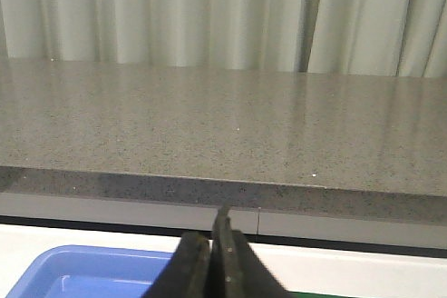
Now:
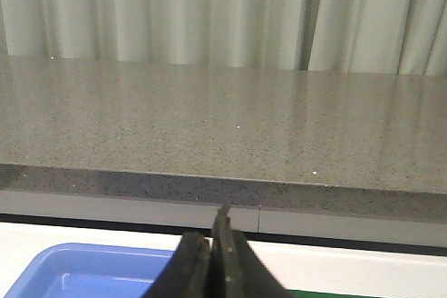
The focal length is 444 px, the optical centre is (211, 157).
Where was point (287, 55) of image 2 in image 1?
[287, 58]
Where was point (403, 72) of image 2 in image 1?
[402, 74]
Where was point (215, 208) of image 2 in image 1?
[214, 210]
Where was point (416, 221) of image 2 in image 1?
[415, 223]
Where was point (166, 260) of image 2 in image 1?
[165, 261]
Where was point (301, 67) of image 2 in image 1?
[300, 69]
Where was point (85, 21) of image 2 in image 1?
[85, 23]
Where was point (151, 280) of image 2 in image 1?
[150, 281]
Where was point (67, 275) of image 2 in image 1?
[67, 277]
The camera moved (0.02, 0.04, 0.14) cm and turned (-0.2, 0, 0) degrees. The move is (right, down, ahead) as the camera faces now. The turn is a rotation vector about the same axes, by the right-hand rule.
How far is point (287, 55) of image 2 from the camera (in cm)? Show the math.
Match in image 1: (287, 58)
Lens distortion: small
Without the rotation = (287, 58) rotated by (0.2, 0, 0) degrees = (287, 56)
Shift in y = 56 − 55 = 1 px, too small to triangulate
Estimated depth ≈ 112.2 cm
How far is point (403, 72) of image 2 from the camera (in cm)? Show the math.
Match in image 1: (402, 74)
Lens distortion: small
Without the rotation = (402, 74) rotated by (0.2, 0, 0) degrees = (402, 72)
Shift in x = 402 − 403 = -1 px, too small to triangulate
Estimated depth ≈ 112.0 cm
